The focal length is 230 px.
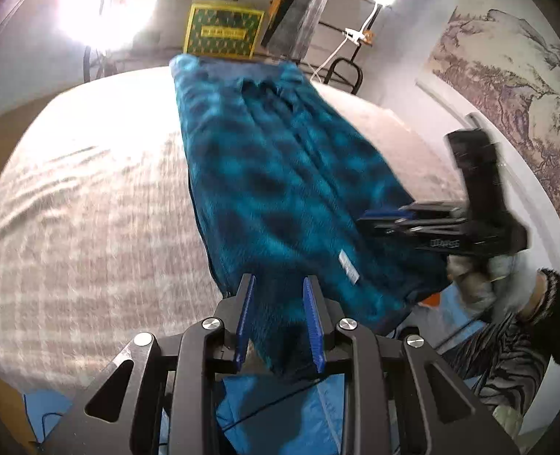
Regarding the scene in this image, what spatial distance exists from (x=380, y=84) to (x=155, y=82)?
1.59m

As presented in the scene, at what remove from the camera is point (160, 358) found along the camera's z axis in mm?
62

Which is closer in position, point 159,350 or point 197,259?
point 159,350

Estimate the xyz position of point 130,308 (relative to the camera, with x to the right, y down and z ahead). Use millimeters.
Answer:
(-128, 69, 154)

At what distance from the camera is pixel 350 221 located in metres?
0.23

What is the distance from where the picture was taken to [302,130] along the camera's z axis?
12.55 inches

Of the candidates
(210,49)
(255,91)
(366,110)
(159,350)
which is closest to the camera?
(159,350)

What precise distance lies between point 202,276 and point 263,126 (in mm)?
220

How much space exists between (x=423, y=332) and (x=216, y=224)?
757mm

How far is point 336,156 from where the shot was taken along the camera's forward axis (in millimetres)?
302

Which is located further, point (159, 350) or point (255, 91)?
point (255, 91)

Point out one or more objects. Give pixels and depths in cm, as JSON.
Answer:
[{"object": "beige checked bed cover", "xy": [94, 220], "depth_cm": 18.3}]

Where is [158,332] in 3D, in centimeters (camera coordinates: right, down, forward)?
(-10.0, 8.7, 15.3)

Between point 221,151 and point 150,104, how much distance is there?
245mm

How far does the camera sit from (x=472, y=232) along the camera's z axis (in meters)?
0.14

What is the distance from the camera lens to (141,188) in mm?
224

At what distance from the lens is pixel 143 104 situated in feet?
1.05

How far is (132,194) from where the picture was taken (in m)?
0.22
